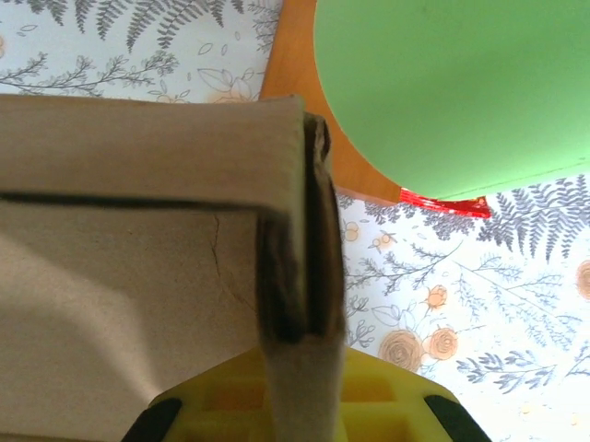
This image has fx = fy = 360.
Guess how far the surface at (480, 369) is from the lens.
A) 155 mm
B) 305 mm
B) 305 mm
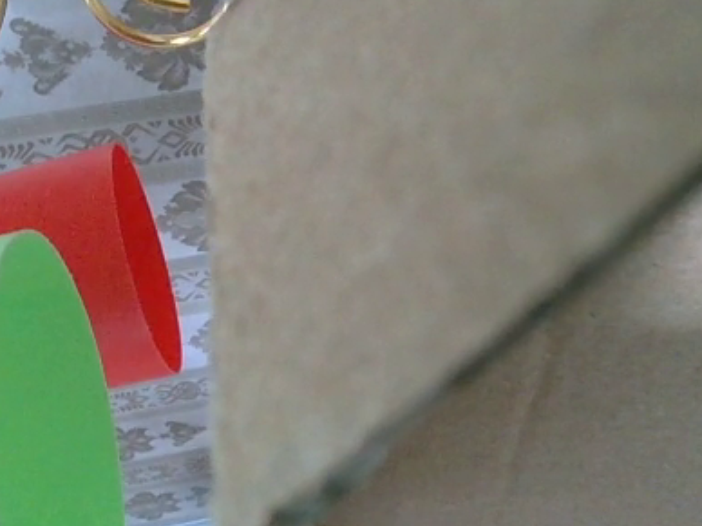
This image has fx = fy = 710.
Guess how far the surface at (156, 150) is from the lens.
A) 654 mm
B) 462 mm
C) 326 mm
B) 462 mm
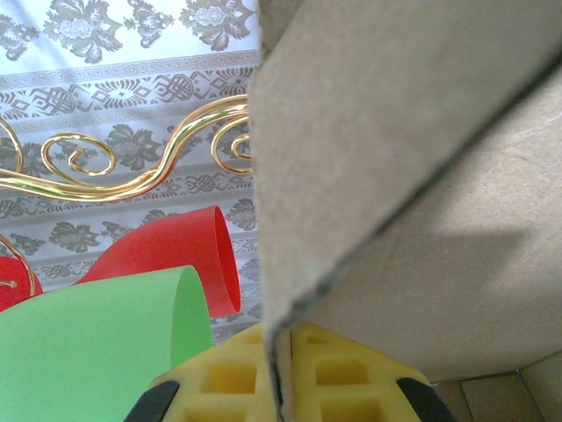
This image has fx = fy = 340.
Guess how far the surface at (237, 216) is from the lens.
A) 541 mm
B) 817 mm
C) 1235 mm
A) 541 mm
